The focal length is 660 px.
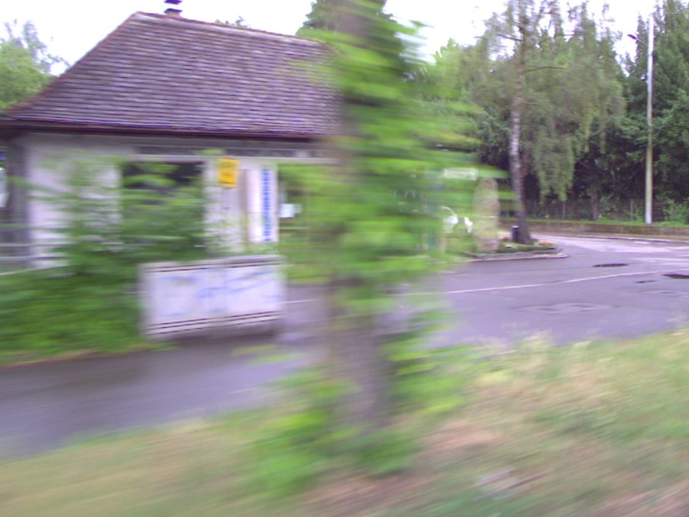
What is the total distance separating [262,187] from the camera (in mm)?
15802

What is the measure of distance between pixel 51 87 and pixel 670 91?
28041 millimetres

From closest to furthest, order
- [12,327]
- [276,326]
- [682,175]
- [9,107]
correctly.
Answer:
[12,327] → [276,326] → [9,107] → [682,175]

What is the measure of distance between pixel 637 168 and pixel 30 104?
31.9 m

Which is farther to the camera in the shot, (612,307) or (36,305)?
(612,307)

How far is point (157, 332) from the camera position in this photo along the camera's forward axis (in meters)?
7.01

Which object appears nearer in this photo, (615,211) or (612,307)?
(612,307)

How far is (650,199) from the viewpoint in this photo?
3201cm

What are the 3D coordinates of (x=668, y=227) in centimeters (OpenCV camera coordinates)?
(1594, -144, 3049)

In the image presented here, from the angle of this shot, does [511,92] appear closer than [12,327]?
No

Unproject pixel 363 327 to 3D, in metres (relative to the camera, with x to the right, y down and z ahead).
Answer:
(0.25, 0.79, 7.96)

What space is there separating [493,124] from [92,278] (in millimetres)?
34216

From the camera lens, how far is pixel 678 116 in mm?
29517

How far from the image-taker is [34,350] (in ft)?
21.1

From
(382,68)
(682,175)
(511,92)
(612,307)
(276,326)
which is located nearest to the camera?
(382,68)

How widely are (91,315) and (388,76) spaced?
183 inches

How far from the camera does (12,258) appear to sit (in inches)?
268

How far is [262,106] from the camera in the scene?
16036mm

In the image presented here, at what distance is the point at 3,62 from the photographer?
201ft

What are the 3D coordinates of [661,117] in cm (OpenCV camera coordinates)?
(1530, -655, 2982)

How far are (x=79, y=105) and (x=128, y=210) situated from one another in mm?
7622

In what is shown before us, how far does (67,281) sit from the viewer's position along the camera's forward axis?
22.2 ft

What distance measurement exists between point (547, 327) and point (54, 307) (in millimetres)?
5179
